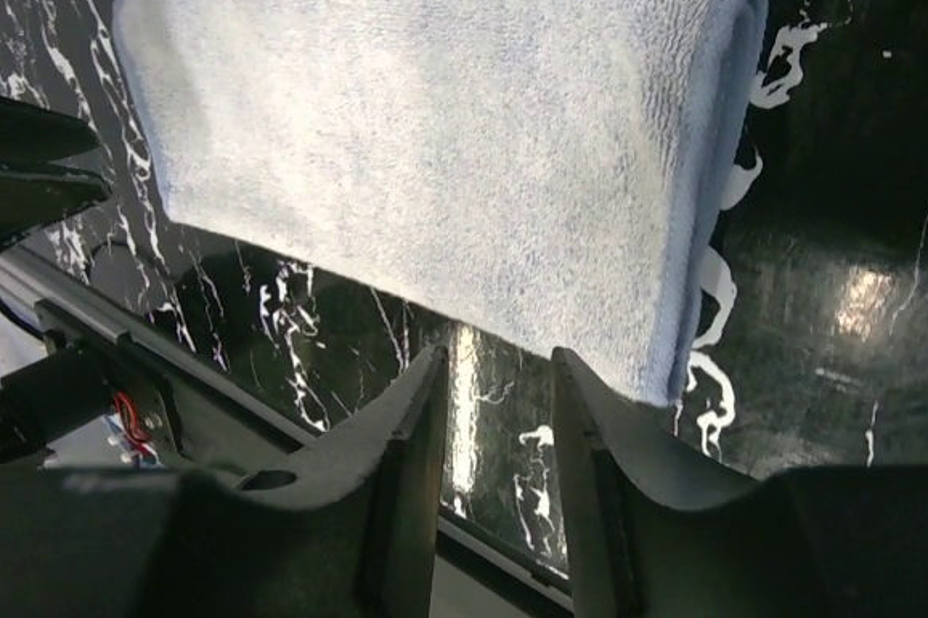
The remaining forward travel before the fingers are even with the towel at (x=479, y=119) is 80 millimetres.
